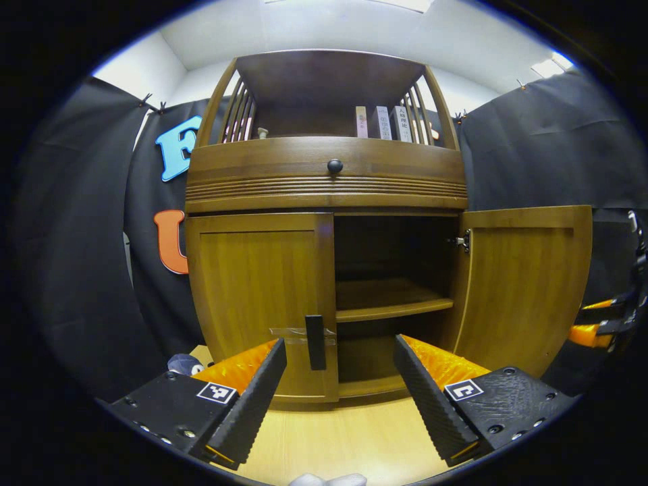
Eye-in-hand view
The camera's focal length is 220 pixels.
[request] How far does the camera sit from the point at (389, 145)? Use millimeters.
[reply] It's 354 mm away.
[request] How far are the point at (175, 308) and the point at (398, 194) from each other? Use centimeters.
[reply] That's roughly 97 cm.
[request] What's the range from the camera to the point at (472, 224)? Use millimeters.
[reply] 335 mm or so.
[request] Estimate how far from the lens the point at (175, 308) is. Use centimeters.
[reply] Around 74 cm.
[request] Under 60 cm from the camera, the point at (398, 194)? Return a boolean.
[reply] True
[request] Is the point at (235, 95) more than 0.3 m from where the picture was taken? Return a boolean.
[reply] True
